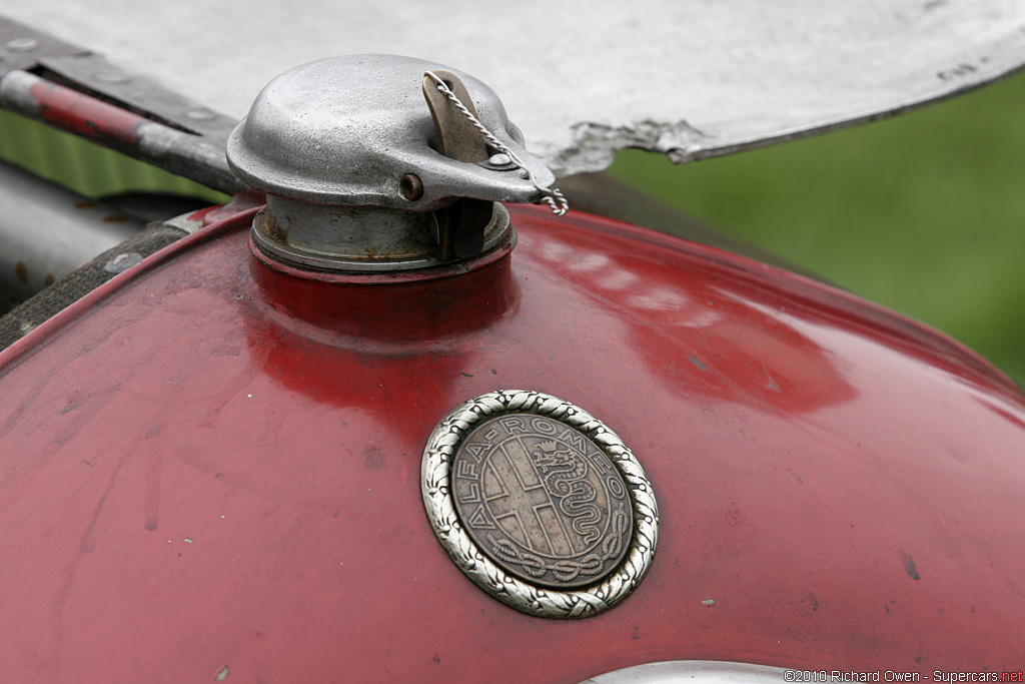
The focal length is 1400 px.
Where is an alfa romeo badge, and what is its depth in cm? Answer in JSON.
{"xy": [541, 503], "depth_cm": 39.6}
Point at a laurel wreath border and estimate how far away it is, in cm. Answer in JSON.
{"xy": [481, 562], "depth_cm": 38.5}
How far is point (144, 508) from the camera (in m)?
0.386
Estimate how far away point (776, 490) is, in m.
0.430
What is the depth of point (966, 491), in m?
0.458
